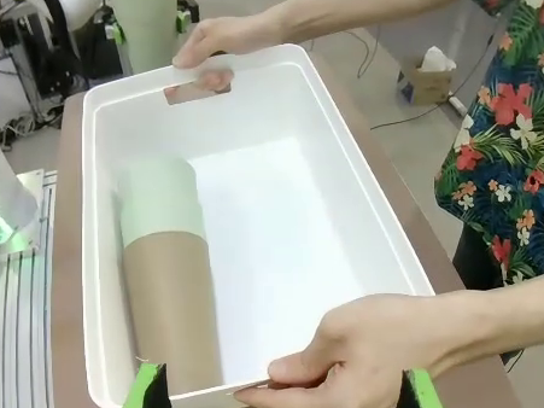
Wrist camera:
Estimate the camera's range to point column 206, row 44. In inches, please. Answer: 19 inches
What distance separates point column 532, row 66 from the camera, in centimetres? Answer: 49 centimetres
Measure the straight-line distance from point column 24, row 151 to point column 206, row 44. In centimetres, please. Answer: 207 centimetres
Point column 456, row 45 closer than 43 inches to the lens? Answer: Nope
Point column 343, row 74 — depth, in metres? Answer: 2.62 metres
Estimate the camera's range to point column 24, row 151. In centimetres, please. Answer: 210 centimetres
